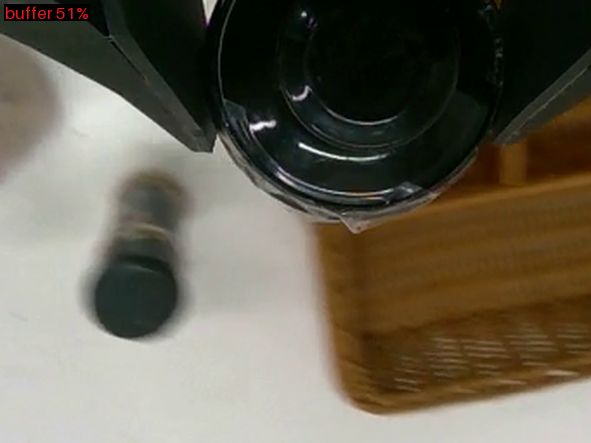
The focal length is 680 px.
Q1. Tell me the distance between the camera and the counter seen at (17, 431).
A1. 0.438 meters

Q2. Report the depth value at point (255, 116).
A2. 0.126 meters

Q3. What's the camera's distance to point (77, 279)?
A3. 0.396 meters

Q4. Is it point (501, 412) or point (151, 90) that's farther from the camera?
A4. point (501, 412)

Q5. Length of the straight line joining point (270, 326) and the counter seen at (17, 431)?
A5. 0.175 meters

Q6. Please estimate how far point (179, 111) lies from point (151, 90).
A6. 0.011 meters

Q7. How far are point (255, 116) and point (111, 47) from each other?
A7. 0.040 meters

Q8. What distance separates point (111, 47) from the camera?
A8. 0.089 meters

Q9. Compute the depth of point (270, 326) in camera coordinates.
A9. 0.426 meters

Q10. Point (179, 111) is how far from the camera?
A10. 0.118 meters

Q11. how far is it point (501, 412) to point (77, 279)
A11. 0.305 meters

